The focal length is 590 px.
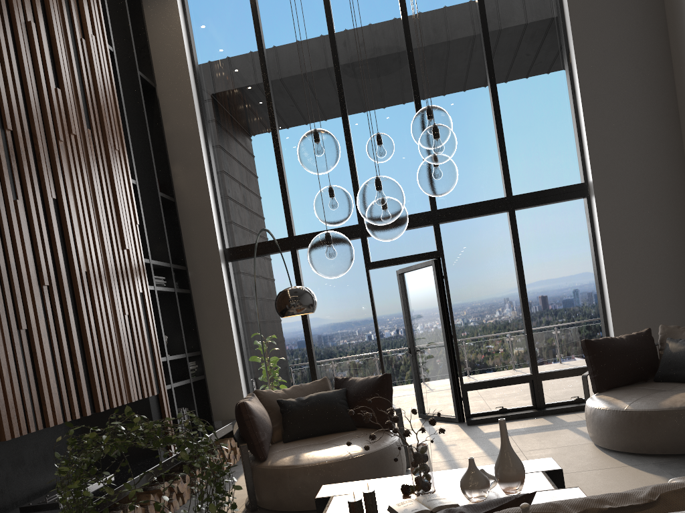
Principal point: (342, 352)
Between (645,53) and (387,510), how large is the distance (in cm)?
589

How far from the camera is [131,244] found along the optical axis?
536 cm

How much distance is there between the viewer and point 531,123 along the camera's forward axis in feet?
21.9

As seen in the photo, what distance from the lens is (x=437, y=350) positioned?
23.6 ft

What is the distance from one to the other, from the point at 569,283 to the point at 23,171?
552cm

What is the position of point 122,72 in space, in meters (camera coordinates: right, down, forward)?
(-2.44, -3.10, 6.49)

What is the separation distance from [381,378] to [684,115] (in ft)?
14.1

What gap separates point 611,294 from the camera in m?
6.42

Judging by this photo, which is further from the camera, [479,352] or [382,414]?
[479,352]

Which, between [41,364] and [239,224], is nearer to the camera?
[41,364]

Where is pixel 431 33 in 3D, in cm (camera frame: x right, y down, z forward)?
(103, -368, 675)

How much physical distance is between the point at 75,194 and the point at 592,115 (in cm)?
526

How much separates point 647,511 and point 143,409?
15.0 feet

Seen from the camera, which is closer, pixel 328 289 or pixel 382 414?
pixel 382 414

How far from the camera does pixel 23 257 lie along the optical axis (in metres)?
3.82

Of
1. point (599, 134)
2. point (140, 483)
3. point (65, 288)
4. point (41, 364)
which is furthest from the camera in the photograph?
point (599, 134)

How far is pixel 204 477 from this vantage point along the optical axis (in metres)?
1.11

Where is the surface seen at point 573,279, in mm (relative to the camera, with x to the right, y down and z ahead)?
(2650, -829, 6714)

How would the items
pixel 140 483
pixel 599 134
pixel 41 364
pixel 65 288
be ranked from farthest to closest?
pixel 599 134
pixel 140 483
pixel 65 288
pixel 41 364

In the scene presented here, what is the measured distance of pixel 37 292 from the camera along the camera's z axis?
12.9ft

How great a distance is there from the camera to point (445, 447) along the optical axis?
231 inches

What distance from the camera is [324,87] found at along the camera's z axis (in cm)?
695

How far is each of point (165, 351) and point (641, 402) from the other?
4.46 metres
